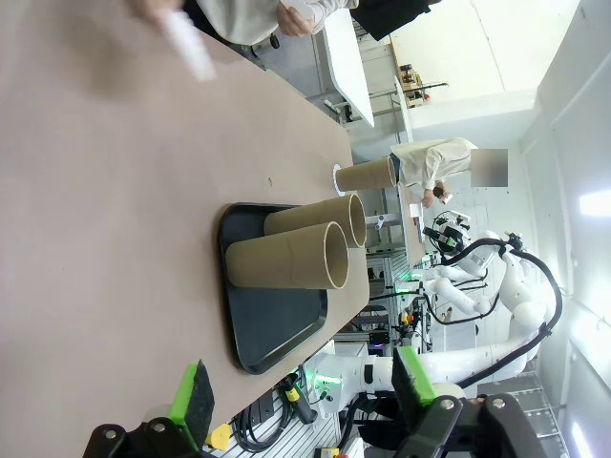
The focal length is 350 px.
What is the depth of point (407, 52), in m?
4.460
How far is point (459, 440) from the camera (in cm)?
8.4
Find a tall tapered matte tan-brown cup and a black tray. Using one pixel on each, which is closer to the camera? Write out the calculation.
Tall tapered matte tan-brown cup: at (306, 258), depth ≈ 41.0 cm
Black tray: at (270, 320), depth ≈ 56.9 cm
Comparison: 41.0 < 56.9
Answer: tall tapered matte tan-brown cup
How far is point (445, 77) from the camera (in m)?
4.305
